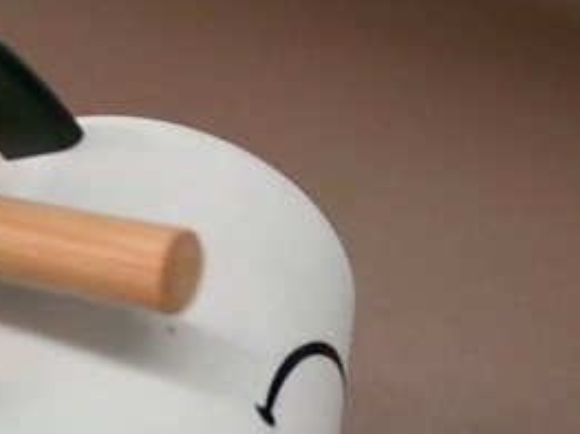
- Of the two, the spot at pixel 252,424 and the spot at pixel 20,34, which is closest to the camera?
- The spot at pixel 252,424
- How distant is the spot at pixel 404,58 from the spot at pixel 20,34?
- ~0.205 metres
- Compute the depth of the spot at pixel 442,16 in camera coordinates.
- ~0.478 metres
